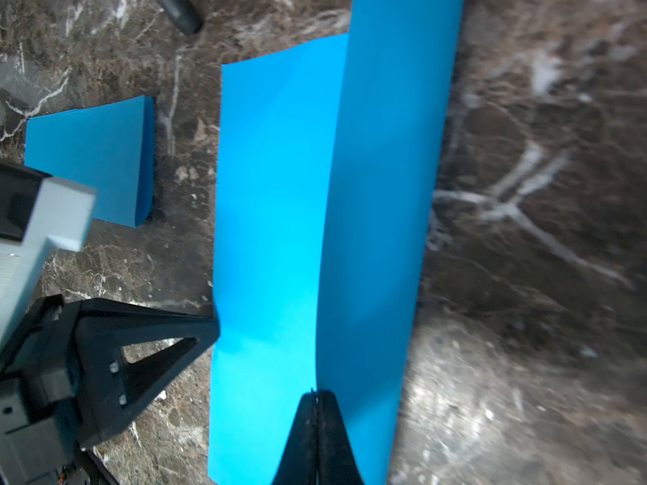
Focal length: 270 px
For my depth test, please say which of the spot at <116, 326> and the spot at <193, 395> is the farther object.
spot at <193, 395>
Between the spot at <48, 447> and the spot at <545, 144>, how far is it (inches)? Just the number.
9.2
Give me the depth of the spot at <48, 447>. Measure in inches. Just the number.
4.3
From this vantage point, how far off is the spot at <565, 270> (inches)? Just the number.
4.3
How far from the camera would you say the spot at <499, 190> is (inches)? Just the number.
4.6
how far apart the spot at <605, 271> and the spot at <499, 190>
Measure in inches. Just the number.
1.8
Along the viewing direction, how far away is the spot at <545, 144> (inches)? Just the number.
4.3
